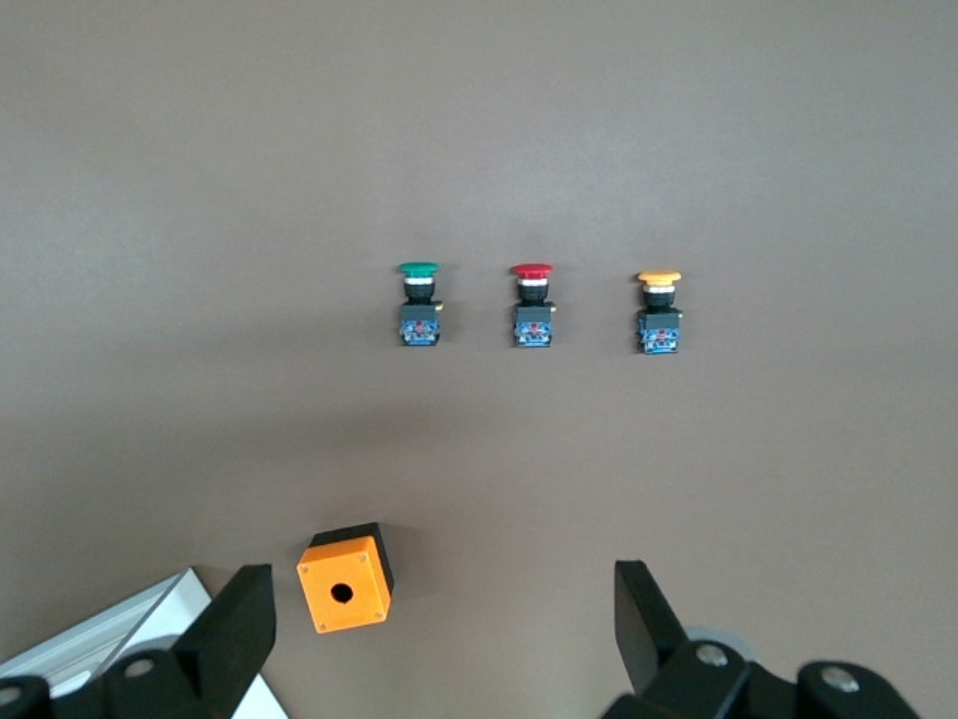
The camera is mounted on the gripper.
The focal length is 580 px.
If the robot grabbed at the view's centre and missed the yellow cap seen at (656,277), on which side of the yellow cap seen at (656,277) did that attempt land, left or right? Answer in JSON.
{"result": "left"}
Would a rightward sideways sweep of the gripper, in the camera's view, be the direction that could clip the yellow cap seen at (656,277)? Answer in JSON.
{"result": "yes"}
